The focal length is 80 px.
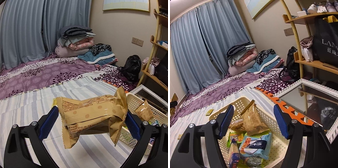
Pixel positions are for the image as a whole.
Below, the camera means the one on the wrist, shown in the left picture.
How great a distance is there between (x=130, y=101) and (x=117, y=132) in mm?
330

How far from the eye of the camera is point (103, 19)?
109.9cm

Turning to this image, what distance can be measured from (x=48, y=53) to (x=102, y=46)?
94.1 cm

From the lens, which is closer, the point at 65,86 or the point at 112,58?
the point at 65,86

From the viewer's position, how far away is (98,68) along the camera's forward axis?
1.01 meters

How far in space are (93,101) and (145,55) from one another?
108.4cm

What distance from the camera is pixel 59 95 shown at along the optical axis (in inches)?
19.46

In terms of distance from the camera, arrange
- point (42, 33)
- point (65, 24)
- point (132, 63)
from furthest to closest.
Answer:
point (65, 24), point (42, 33), point (132, 63)

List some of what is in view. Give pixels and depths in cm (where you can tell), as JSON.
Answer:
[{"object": "striped sheet", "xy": [25, 116], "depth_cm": 31.9}, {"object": "black bag", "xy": [132, 68], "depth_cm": 75.6}, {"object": "cream perforated basket", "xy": [158, 115]}, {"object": "tan snack packet", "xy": [93, 116], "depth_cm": 7.9}]

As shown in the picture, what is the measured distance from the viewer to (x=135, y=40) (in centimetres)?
78.7

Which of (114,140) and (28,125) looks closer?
(114,140)

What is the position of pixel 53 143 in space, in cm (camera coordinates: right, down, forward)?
(-12.2, 23.1, 22.7)

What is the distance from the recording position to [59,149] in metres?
0.21

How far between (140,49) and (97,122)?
1128mm

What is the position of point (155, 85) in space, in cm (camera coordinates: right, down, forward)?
(89.8, 2.3, 70.0)

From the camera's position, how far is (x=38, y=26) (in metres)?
0.88

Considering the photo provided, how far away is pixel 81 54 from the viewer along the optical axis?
1307mm

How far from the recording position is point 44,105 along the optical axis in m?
0.40
